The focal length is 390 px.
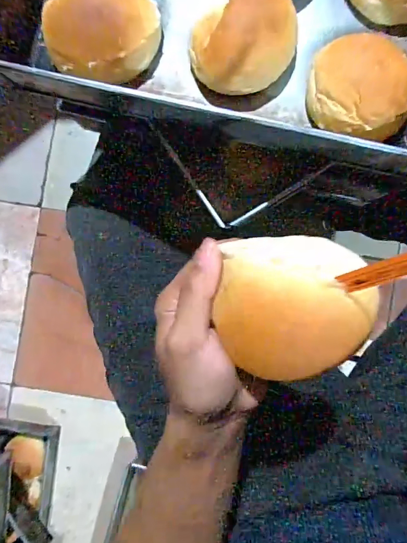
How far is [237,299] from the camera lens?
0.21m

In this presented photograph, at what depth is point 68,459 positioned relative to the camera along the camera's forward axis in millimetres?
944

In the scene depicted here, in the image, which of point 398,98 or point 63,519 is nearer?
point 398,98

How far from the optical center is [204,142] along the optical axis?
0.38 m

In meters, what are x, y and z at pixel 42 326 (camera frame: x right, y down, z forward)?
(-0.377, 0.129, 0.959)

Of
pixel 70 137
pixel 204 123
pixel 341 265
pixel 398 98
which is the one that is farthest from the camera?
pixel 70 137

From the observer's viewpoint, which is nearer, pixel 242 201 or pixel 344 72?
pixel 344 72

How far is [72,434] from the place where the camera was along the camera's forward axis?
948mm

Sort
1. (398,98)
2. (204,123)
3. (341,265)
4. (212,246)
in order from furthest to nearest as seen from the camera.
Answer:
(204,123) → (398,98) → (212,246) → (341,265)

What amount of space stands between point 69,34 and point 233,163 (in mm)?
183

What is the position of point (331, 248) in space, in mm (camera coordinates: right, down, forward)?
(69, -13, 207)

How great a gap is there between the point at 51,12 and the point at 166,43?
0.337ft

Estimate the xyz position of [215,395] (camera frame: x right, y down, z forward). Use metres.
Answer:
(0.007, 0.071, 0.230)

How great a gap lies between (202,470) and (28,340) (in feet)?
2.62

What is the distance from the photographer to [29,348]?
0.95 meters

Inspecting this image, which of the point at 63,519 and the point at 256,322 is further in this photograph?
the point at 63,519

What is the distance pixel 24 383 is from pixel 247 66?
0.87m

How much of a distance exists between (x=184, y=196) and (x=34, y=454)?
0.79 meters

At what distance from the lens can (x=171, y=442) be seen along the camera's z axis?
263 mm

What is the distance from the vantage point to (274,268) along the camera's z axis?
0.20 m

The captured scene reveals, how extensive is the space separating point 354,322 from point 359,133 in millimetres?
208

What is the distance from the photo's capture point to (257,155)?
0.38m

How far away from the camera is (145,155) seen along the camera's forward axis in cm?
41.4
